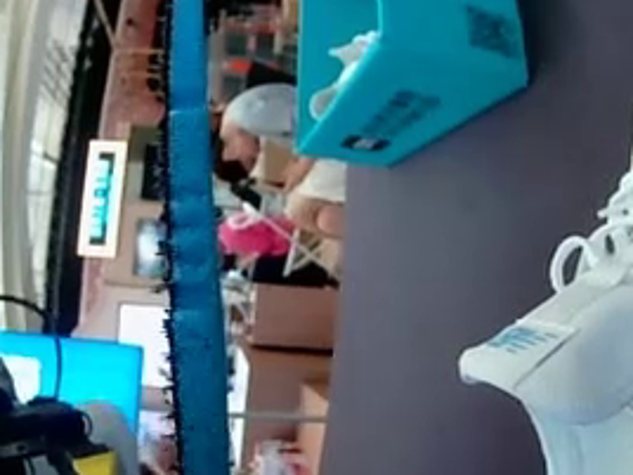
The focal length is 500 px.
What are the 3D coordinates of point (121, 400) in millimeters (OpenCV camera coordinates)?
(-593, 502, 1390)

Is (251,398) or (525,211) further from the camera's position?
(251,398)

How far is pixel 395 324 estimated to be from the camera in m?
0.655

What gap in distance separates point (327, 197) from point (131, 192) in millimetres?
5438

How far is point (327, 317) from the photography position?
3236mm

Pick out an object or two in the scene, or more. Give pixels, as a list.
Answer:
- insole (190, 256)

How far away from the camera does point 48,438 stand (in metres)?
0.215

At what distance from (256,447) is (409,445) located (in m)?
2.100

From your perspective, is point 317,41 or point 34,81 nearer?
point 317,41

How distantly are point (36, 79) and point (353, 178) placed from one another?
6.268 meters

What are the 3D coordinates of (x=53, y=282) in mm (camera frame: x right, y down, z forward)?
(-3722, 588, 6351)

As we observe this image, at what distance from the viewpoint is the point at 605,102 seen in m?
0.301

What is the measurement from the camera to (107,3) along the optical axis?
661.0cm

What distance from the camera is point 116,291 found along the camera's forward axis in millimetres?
6502

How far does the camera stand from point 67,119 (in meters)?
6.735

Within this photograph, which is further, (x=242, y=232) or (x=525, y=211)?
(x=242, y=232)

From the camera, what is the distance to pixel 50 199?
6.599m

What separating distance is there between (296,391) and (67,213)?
17.692ft
